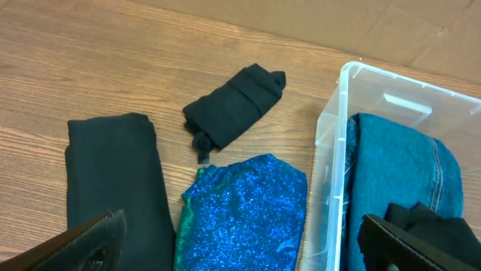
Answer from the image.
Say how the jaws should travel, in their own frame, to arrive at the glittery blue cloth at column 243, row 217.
right 0.002 metres, down 0.165 metres, forward 0.169 metres
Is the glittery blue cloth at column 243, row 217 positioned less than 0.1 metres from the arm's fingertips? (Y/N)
N
